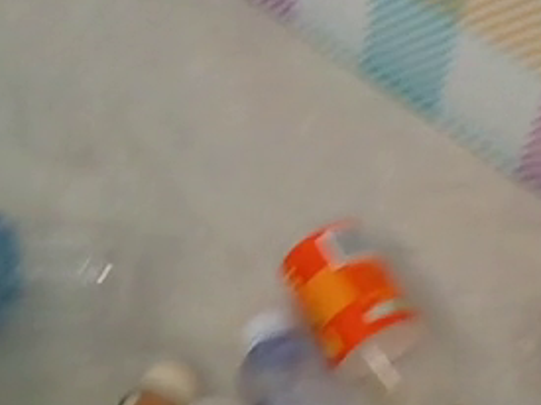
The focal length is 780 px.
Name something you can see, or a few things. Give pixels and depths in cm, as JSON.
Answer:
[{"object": "orange-banded bottle", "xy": [347, 297], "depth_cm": 43.6}]

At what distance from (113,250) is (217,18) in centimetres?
28.1

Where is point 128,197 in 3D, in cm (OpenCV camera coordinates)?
(-9.8, -0.2, 56.4)

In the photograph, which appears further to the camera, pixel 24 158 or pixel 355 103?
pixel 355 103

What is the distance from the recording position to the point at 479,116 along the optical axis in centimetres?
61.8

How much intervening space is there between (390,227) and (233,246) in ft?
0.372

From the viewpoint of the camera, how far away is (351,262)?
447mm

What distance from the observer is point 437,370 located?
468mm

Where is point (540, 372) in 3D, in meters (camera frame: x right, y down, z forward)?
(0.172, 0.108, 0.470)

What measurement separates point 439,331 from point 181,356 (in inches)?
6.48

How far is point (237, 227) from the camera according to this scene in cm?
54.8

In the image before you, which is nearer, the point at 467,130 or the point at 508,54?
the point at 508,54

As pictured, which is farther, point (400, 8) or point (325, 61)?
point (325, 61)

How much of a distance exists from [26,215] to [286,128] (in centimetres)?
20.3

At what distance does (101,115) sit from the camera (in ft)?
2.049

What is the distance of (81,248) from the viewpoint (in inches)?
20.83

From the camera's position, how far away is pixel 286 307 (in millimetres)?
500

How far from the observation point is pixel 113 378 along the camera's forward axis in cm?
46.1
